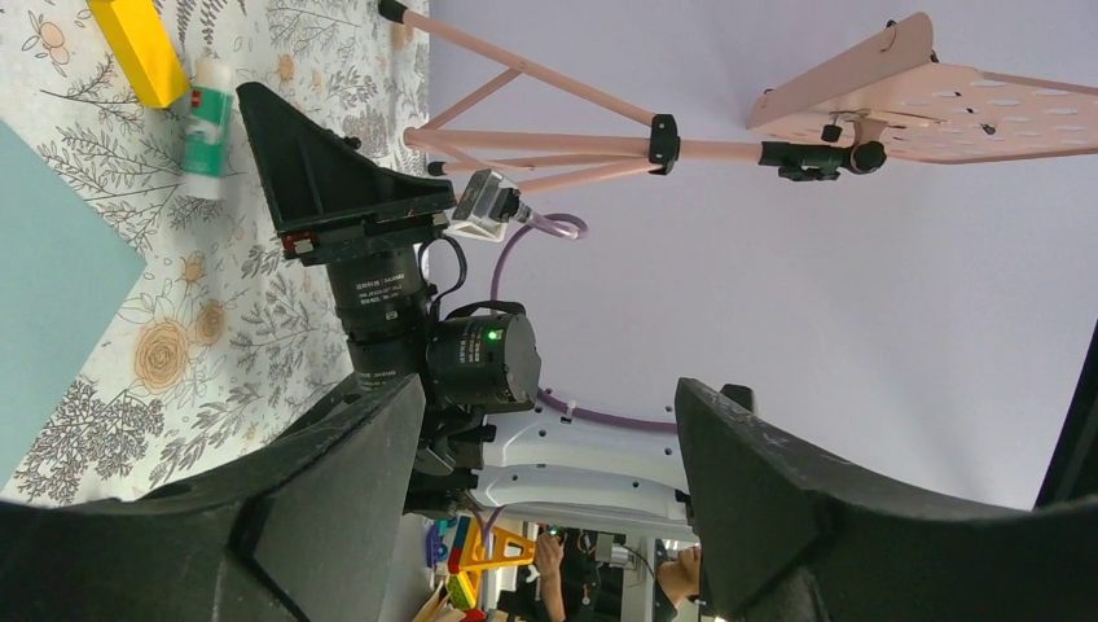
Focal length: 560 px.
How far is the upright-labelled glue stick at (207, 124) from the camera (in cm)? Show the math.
Actual size ≈ 8.0 cm
Endpoints: (199, 197), (215, 60)
Size in pixels = √((215 - 199)² + (197 - 60)²) = 138 px
Depth = focal length × actual size / size in pixels = 560 × 8.0 / 138 = 32.5 cm
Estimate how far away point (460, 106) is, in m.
0.604
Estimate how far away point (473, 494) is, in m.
0.499
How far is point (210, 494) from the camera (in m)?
0.068
